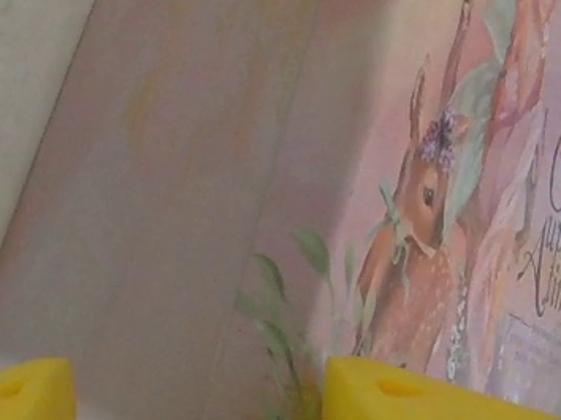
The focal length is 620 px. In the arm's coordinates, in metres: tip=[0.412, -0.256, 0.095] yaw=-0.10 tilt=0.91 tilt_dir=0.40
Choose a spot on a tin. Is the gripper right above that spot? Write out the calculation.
Tin: at (219, 89)
Going straight down, the gripper lands at: (193, 388)
Error right in the image ≈ 0.026 m
Error up in the image ≈ 0.045 m
Image right, in the arm's axes = (cos(yaw), sin(yaw)) = (cos(-0.10), sin(-0.10)) = (0.995, -0.100)
Image up, in the arm's axes = (-sin(yaw), cos(yaw)) = (0.100, 0.995)
Move = error right × image right + error up × image up = 0.026 × (0.995, -0.100) + 0.045 × (0.100, 0.995) = (0.030, 0.042) m
New position = tip + move = (0.412, -0.256) + (0.030, 0.042) = (0.442, -0.214) m
Length of the move = √(0.030² + 0.042²) = 0.052 m
Lined up (within 0.02 m)? 0.052 ≥ 0.02, so no
